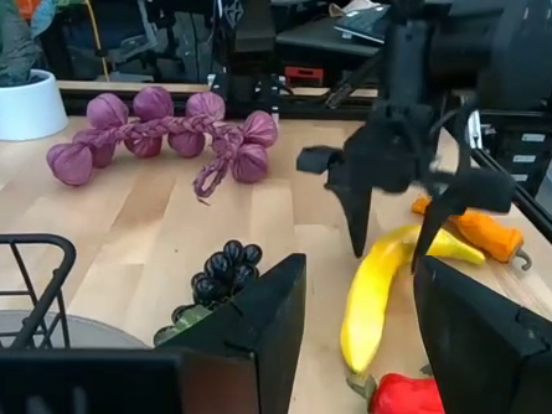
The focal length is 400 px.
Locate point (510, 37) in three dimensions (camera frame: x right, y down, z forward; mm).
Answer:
(144, -104, 228)

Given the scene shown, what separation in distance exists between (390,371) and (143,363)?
30.7cm

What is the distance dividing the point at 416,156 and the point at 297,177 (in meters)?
0.297

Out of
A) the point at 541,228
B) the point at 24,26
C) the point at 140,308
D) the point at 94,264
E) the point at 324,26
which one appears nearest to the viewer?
the point at 140,308

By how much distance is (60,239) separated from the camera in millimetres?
224

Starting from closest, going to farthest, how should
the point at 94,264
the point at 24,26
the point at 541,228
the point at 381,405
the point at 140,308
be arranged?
the point at 381,405, the point at 140,308, the point at 94,264, the point at 541,228, the point at 24,26

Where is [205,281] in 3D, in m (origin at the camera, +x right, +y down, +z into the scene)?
(-0.051, 0.056, 0.307)

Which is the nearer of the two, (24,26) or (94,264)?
(94,264)

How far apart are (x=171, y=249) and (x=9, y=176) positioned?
0.286 m

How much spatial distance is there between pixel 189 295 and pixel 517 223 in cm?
40.4

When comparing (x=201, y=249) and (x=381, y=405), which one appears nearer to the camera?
(x=381, y=405)

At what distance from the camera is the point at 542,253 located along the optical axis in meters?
0.425

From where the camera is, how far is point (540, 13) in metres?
0.226

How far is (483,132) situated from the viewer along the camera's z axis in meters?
0.794

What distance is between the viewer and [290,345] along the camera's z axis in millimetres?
85

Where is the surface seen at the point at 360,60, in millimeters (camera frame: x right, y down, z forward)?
(216, -376, 1003)

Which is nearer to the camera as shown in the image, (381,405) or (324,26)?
(381,405)

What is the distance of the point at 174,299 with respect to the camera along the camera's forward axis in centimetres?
37.4

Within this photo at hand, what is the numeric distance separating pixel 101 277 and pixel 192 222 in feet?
0.375

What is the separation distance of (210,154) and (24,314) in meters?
0.337

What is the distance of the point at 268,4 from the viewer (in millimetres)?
583

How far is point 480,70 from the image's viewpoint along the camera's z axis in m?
0.248

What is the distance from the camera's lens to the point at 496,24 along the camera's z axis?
9.35 inches
